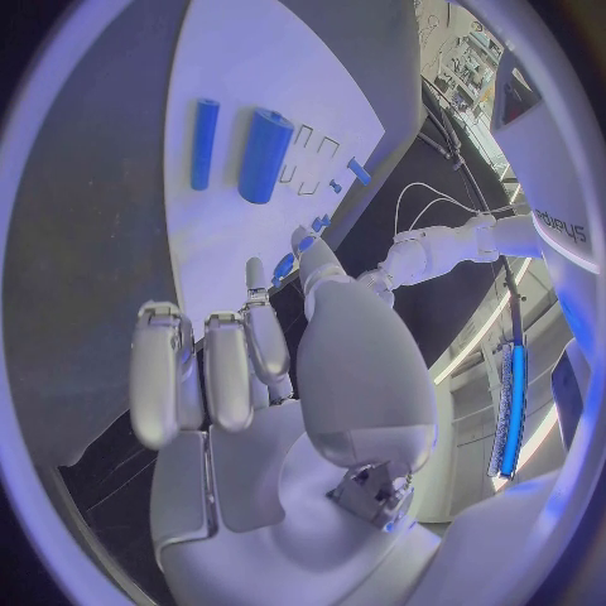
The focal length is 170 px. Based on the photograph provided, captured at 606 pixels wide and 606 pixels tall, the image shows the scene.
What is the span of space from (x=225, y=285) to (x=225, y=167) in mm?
151

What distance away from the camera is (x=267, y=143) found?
0.339ft

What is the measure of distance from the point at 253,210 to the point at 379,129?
29.3 cm

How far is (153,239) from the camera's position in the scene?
0.366 ft

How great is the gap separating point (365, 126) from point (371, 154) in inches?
4.73

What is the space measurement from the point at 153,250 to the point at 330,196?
30.8 centimetres

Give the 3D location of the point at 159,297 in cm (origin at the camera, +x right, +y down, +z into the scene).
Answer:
(-15.6, -0.5, 15.7)

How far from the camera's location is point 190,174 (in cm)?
9.9

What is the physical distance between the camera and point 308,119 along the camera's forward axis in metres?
0.138

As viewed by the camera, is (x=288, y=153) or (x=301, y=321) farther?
(x=301, y=321)

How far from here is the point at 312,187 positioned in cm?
21.0

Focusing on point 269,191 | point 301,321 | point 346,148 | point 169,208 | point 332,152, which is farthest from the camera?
point 301,321

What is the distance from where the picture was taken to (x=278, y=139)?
103 mm

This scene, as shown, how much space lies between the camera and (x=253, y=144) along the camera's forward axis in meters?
0.106

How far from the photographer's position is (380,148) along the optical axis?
0.323 metres

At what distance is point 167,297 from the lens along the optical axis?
0.169m

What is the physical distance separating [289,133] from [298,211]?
16.5cm

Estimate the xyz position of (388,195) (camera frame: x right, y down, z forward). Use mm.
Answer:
(390, -370, 617)

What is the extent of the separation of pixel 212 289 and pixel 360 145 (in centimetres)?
31.8

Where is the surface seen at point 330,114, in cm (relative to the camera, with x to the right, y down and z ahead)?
(3.8, -17.4, 14.9)

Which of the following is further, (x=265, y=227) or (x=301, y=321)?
(x=301, y=321)

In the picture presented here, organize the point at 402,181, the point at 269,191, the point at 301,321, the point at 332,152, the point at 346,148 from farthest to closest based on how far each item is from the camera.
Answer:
the point at 301,321 > the point at 402,181 > the point at 346,148 > the point at 332,152 > the point at 269,191

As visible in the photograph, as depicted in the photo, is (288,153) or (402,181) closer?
(288,153)
